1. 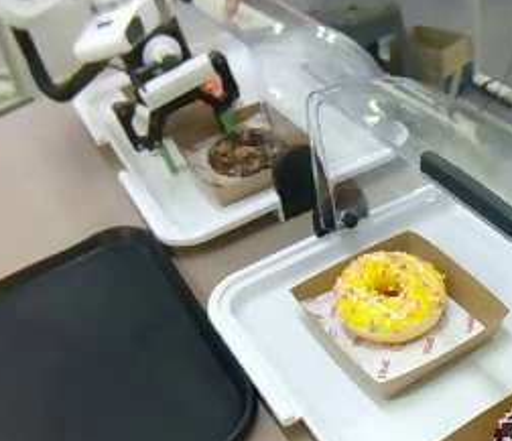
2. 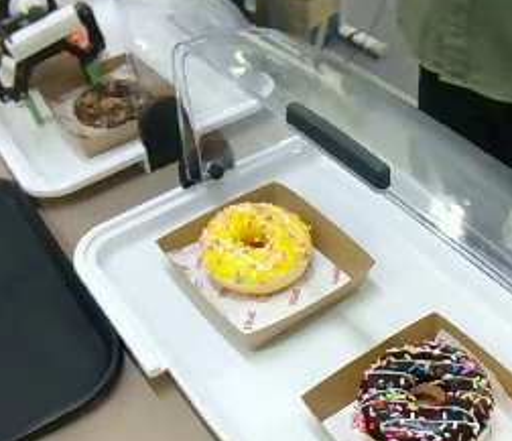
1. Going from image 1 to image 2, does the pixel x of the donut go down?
yes
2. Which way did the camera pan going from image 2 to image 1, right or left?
left
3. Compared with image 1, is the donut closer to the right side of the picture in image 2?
no
